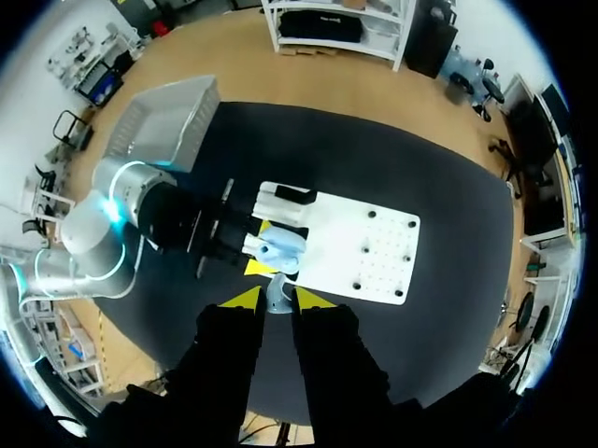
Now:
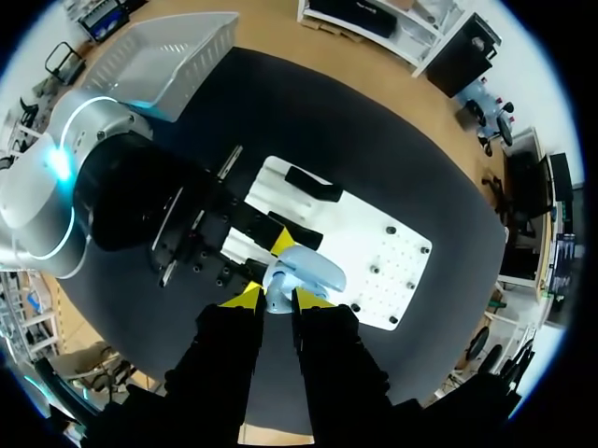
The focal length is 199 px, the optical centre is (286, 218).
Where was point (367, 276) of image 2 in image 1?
[361, 257]
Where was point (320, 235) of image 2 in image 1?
[306, 229]
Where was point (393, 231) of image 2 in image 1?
[374, 214]
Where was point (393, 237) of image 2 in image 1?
[377, 220]
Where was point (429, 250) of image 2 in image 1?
[417, 223]
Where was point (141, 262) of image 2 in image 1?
[181, 279]
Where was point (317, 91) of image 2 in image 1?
[289, 123]
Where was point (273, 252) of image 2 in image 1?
[259, 235]
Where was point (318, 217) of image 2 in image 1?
[307, 218]
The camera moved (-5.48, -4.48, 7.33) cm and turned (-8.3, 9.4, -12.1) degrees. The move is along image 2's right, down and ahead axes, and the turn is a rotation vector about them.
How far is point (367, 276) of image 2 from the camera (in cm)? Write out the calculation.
In image 1: (361, 257)
Lens distortion: too large to triangulate
Depth by eye ≈ 25.3 cm
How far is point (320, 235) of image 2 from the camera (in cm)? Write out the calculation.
In image 1: (306, 229)
Lens distortion: small
With the camera's turn undone = (306, 229) rotated by (8.3, -9.4, 12.1) degrees = (274, 201)
Disparity in x = 274 - 320 = -46 px
Pixels from centre = 274 - 286 = -12 px
Depth = (focal length × move right - pixels from centre × move ahead) / disparity = (199 × (-5.48) - (-12) × 7.33) / (-46) = (-1090.52 - (-87.96)) / (-46) = -1002.56 / (-46) = 21.8 cm
